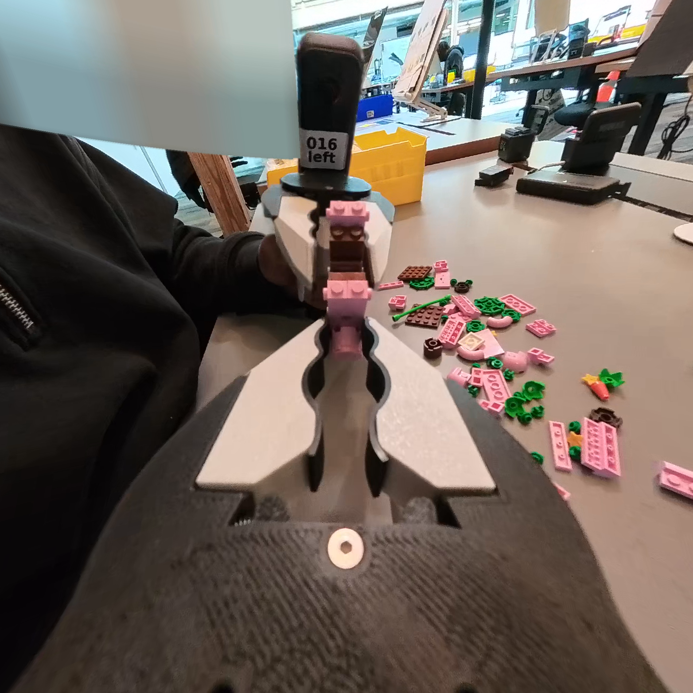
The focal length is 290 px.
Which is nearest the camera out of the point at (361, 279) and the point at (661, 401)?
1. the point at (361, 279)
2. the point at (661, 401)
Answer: 1
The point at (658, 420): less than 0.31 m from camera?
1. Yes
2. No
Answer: 1
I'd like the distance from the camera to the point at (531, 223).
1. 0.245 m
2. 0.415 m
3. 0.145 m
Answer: 2
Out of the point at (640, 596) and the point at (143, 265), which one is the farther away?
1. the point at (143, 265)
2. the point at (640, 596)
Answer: 1
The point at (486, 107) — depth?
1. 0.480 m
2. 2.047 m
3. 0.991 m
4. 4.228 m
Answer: 4
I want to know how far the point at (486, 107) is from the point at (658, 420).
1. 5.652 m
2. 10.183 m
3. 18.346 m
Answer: 1
